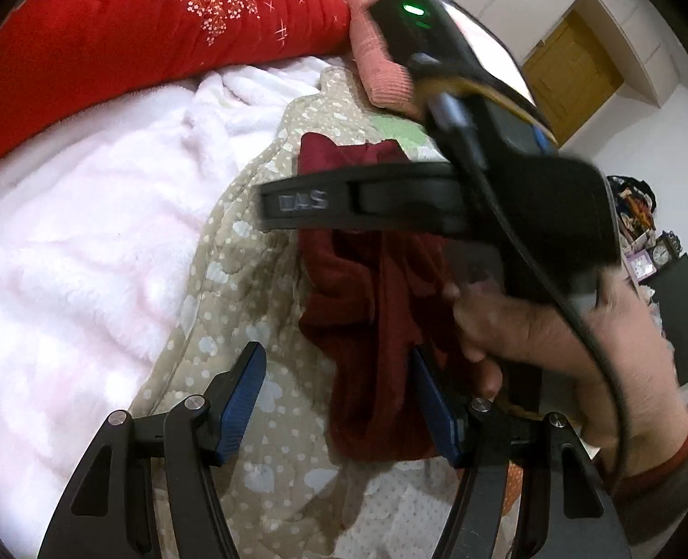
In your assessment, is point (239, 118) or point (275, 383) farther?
point (239, 118)

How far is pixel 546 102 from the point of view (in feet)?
5.985

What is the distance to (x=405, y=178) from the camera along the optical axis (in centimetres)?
6.7

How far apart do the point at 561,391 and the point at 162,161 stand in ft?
0.805

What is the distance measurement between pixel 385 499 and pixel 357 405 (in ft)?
0.173

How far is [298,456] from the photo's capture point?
3.93 inches

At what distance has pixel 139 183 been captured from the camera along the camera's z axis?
13.1 cm

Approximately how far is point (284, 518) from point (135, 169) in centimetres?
20.9

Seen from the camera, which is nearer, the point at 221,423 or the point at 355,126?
the point at 221,423

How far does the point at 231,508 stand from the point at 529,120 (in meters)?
0.172

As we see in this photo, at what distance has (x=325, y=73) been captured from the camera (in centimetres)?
32.6

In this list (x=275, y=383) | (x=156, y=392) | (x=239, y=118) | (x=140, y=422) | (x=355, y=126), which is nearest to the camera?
(x=140, y=422)

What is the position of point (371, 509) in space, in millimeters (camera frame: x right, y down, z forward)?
(14, 107, 98)

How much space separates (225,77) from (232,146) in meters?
0.138

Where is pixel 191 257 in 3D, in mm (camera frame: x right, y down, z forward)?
(-76, -11, 126)

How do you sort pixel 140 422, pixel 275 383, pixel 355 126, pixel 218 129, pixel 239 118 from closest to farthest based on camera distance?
pixel 140 422
pixel 275 383
pixel 218 129
pixel 239 118
pixel 355 126

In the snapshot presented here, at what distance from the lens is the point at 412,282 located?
0.430 ft

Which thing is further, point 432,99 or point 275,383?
point 275,383

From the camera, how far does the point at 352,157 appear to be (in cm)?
19.4

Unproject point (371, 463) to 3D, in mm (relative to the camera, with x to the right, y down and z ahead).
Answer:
(13, 86, 111)

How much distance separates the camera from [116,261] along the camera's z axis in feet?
0.333

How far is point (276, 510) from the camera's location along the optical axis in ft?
0.270

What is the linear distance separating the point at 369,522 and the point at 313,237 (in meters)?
0.148
